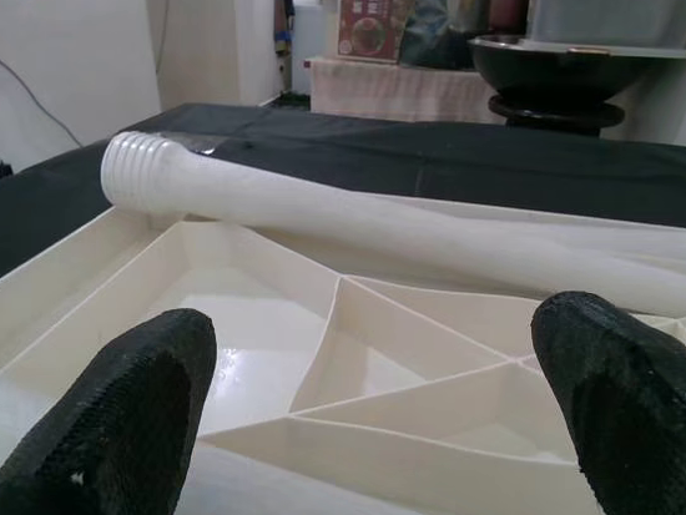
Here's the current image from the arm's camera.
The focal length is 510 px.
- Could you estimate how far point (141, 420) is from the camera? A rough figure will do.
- ~0.07 meters
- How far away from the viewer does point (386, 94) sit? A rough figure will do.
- ~0.95 meters
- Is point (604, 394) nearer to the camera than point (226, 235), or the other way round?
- Point (604, 394)
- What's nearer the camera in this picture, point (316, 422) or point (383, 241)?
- Point (316, 422)
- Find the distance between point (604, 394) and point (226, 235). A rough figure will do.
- ~0.27 meters
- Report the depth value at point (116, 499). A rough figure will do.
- ~0.06 meters
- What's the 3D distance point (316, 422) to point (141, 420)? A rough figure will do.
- ~0.11 meters
